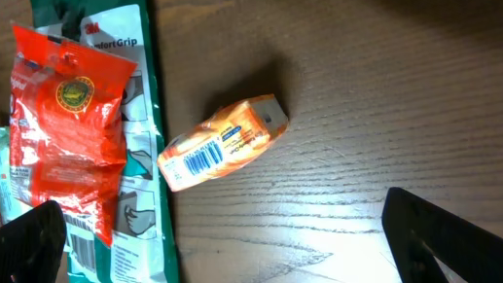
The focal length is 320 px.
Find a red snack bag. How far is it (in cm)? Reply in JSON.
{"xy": [68, 77], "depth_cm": 22.4}
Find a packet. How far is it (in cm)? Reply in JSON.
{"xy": [206, 153], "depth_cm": 17.9}
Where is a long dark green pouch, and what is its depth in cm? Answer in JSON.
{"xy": [88, 0], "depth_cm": 25.4}
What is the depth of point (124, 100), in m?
0.241
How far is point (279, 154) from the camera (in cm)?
21.6
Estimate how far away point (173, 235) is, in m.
0.263
